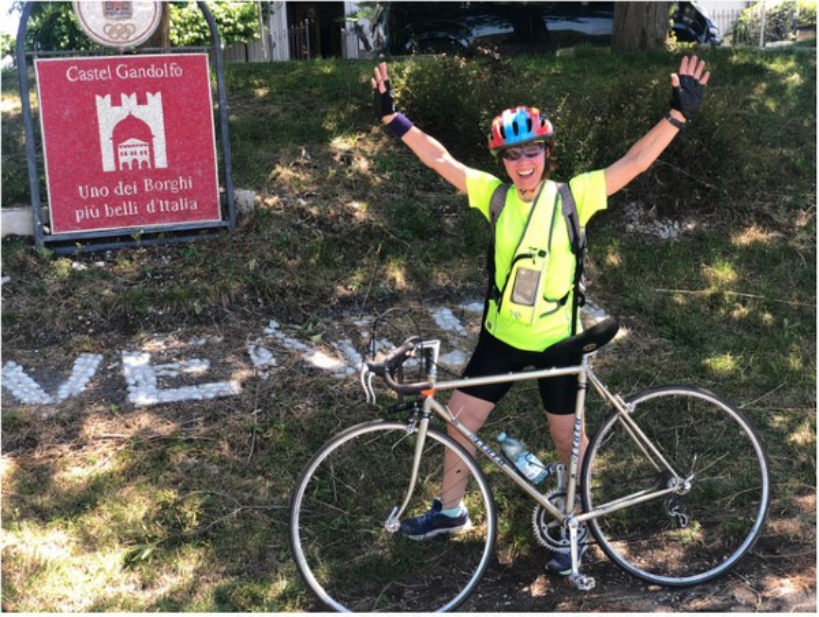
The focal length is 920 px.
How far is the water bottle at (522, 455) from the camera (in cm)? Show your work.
Endpoints: (498, 434), (544, 480)
Real size ~ 27.4 cm
Apparent size = sqrt((544 - 498)**2 + (480 - 434)**2) = 65 px
Distance from the camera = focal length * real size / apparent size = 920 * 27.4 / 65 = 387.8 cm
